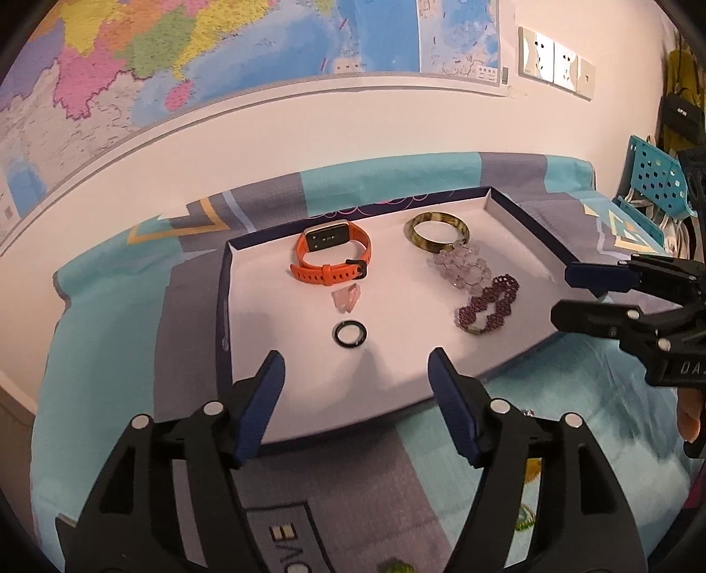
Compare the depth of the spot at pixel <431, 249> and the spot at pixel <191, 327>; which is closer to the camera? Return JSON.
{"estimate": "spot at pixel <191, 327>"}
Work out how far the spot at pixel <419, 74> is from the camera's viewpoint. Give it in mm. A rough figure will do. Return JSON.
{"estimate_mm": 249}
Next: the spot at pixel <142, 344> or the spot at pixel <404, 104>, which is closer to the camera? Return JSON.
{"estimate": "spot at pixel <142, 344>"}
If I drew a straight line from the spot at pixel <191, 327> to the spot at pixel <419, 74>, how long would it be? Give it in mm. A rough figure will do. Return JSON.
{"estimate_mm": 366}
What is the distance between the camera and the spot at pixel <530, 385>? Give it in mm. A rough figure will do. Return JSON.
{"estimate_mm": 149}
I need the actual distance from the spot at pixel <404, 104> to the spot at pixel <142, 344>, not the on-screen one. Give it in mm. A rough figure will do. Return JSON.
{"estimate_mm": 385}
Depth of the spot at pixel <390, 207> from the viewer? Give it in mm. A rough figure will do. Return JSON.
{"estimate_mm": 263}
